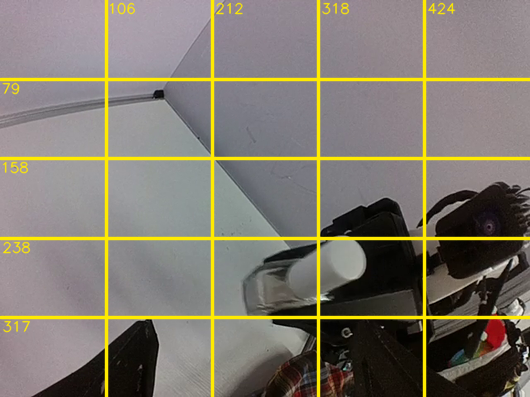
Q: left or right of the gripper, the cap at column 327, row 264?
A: Right
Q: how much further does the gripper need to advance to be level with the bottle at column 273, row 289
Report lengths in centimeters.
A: Roughly 2.0 cm
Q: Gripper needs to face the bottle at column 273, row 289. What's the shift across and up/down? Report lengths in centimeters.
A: 0.6 cm to the right and 0.5 cm up
